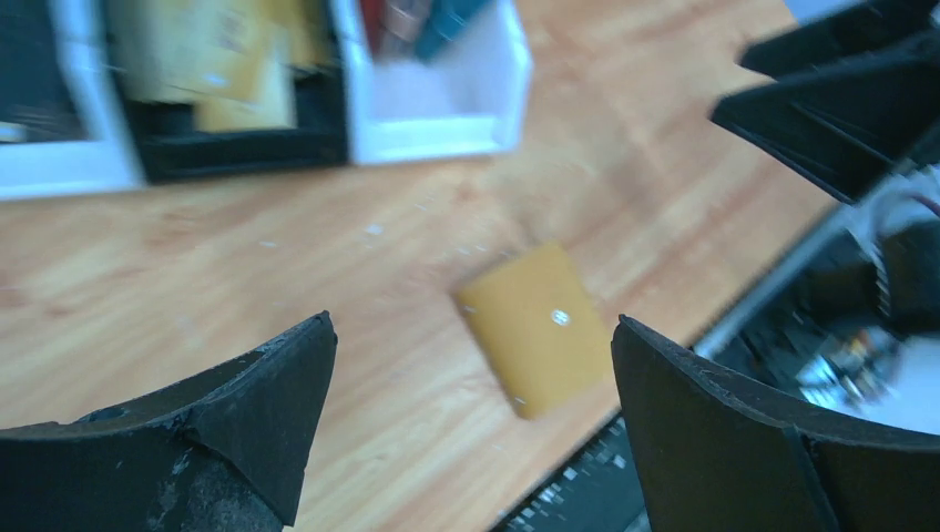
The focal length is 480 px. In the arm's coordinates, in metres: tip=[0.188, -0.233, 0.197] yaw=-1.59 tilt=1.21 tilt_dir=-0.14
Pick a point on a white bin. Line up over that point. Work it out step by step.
White bin: at (416, 122)
Where the gripper would land: (390, 376)
Gap right in the picture ≈ 0.000 m
Gap up in the picture ≈ 0.161 m
Picture right, in the arm's axes = (cos(yaw), sin(yaw)) = (cos(-1.59), sin(-1.59)) = (-0.019, -1.000)
Picture up, in the arm's axes = (-sin(yaw), cos(yaw)) = (1.000, -0.019)
Move = gap right × picture right + gap up × picture up = 0.000 × (-0.019, -1.000) + 0.161 × (1.000, -0.019) = (0.161, -0.003) m
Goal = tip + move = (0.188, -0.233) + (0.161, -0.003) = (0.349, -0.236) m
Distance to move = √(0.161² + (-0.003)²) = 0.161 m
Already lined up (within 0.02 m)? 0.161 ≥ 0.02, so no
